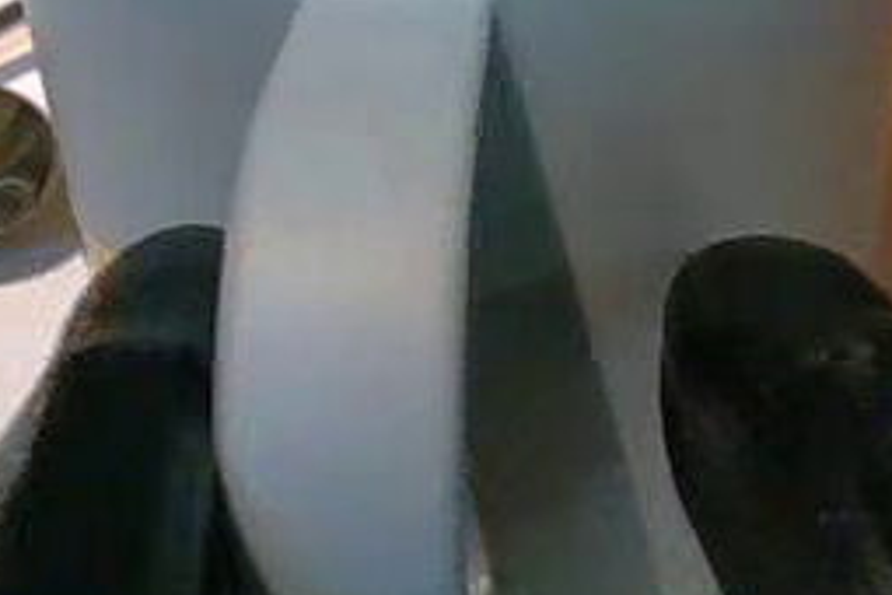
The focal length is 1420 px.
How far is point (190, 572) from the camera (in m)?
0.064
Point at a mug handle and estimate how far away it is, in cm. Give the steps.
Position in the image: (341, 386)
Opposite edges: (217, 383), (462, 379)
Size in pixels = √((462 − 217)² + (383 − 379)²) = 245 px
Physical size ≈ 1.2 cm
Distance = focal length × physical size ÷ size in pixels = 1420 × 1.2 ÷ 245 = 7.0 cm
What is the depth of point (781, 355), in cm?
7.9
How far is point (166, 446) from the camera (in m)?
0.070
